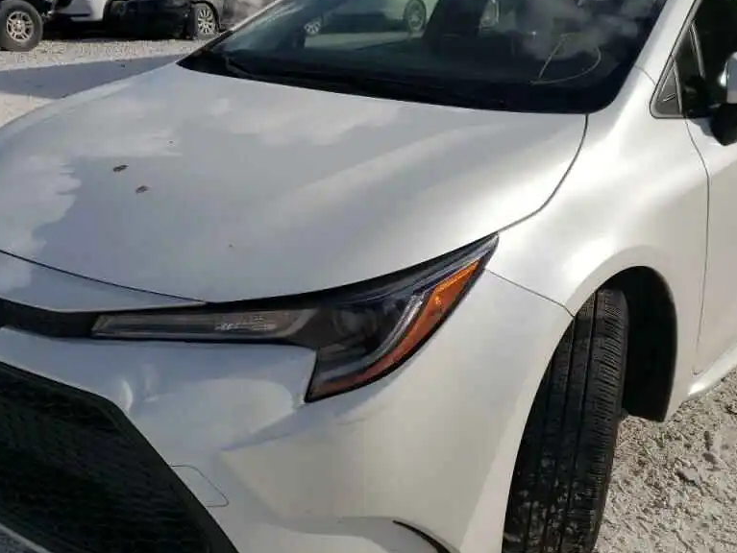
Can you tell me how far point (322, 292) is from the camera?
1891 millimetres

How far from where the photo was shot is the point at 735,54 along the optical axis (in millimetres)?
2664

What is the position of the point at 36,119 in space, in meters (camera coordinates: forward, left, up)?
(2.84, 0.92, 0.44)

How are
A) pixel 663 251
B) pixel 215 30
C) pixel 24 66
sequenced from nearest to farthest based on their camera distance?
pixel 663 251 < pixel 24 66 < pixel 215 30

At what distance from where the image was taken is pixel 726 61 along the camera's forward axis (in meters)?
2.70

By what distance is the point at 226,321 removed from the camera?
190 centimetres

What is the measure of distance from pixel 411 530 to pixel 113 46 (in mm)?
14351

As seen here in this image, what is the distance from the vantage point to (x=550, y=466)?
220cm

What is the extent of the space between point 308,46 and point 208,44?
0.49m

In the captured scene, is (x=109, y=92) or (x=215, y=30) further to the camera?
(x=215, y=30)

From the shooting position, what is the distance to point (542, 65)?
2696 mm

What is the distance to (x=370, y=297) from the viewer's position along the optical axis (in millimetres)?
1896

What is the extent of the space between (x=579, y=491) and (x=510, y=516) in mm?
176

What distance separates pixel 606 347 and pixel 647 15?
1020 mm

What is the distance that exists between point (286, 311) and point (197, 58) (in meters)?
1.70

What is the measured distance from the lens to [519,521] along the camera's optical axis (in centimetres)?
223

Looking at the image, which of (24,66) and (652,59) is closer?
(652,59)

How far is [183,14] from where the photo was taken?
15.9m

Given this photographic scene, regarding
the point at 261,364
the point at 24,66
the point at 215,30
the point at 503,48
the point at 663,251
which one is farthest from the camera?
the point at 215,30

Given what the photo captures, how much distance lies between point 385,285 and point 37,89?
30.7 ft

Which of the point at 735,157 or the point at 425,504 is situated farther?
the point at 735,157

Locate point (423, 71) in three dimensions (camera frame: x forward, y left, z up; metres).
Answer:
(2.81, -0.15, 0.58)

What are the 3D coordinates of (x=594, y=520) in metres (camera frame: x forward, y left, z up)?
(2.32, -0.52, -0.57)
